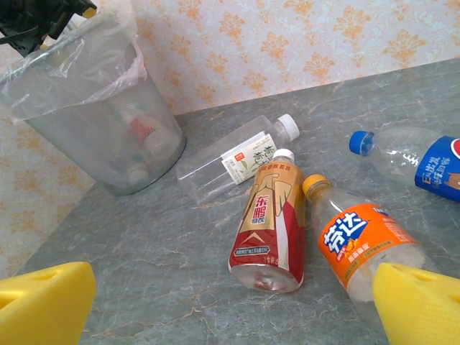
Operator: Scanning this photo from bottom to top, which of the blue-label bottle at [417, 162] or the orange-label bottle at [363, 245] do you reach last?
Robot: the blue-label bottle
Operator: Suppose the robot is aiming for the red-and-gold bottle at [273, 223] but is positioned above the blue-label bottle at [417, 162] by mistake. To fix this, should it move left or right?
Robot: left
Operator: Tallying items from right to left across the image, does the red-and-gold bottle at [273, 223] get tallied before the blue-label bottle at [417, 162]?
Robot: no
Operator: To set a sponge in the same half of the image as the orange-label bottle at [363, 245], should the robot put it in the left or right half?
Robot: right
